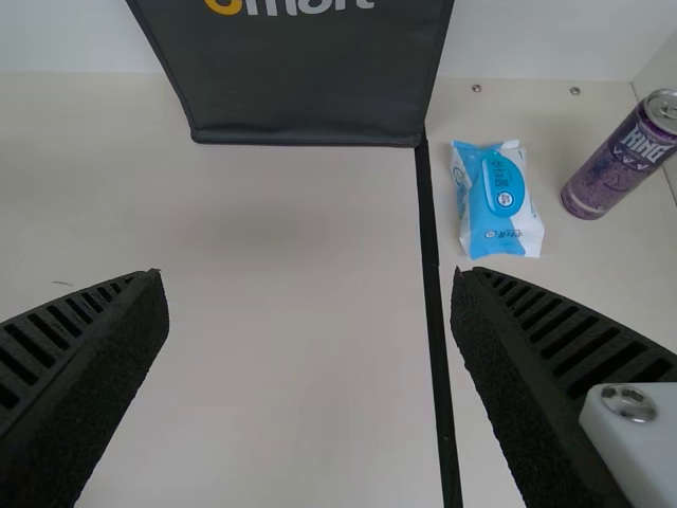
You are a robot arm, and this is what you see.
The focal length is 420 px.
How far is the spot at pixel x=84, y=77 from where the picture was taken, in centimetres?
Answer: 57.9
what is distance of the spot at pixel x=70, y=287 to the camera
Measure in centimetres.
Answer: 45.3
Distance of the purple drink can located at x=619, y=163 from the lens, in centimetres?
Answer: 41.0
